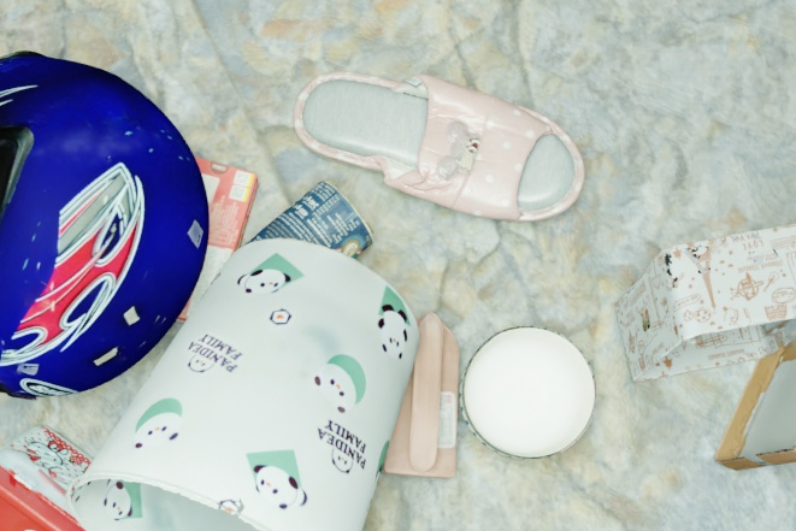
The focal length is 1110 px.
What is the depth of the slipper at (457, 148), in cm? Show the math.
Edges: (301, 95), (581, 190)
Real size across the line of sight ≈ 26.9 cm
Size in pixels = √((581 - 301)² + (190 - 95)²) = 296 px
Depth = focal length · real size / size in pixels = 1110 · 26.9 / 296 = 100.9 cm
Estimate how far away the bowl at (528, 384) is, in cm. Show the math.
Edges: (461, 392), (595, 392)
Real size across the line of sight ≈ 12.0 cm
Size in pixels = 595 - 461 = 134 px
Depth = focal length · real size / size in pixels = 1110 · 12.0 / 134 = 99.4 cm
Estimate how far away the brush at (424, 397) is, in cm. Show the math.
Edges: (434, 313), (414, 476)
Real size across the line of sight ≈ 14.7 cm
Size in pixels = √((434 - 414)² + (476 - 313)²) = 164 px
Depth = focal length · real size / size in pixels = 1110 · 14.7 / 164 = 99.5 cm
